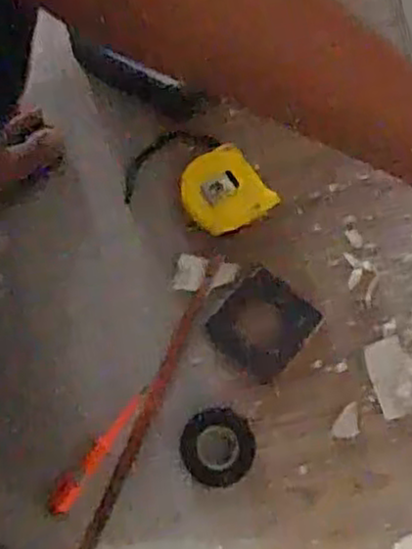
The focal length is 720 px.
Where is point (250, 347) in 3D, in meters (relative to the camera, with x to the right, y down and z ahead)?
(0.042, 0.069, 0.701)

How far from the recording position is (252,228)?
2.313 feet

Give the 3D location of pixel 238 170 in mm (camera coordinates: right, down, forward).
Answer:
(30, -98, 678)

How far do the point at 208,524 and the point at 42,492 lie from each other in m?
0.152

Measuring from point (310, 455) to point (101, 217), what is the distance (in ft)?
0.979

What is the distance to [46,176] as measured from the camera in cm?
69.5

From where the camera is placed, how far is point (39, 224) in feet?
2.307

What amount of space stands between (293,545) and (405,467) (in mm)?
124

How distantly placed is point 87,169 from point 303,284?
0.237 meters

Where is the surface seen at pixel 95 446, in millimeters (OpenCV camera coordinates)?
(-101, 156, 689)

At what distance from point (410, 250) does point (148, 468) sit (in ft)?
1.057

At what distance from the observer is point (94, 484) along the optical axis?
2.246 ft

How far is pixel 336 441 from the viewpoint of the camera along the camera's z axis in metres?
0.689

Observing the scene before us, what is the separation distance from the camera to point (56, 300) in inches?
27.99

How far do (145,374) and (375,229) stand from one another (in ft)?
0.861

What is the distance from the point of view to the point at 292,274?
2.317 feet

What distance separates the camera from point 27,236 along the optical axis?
2.307ft

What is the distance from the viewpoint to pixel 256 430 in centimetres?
69.1
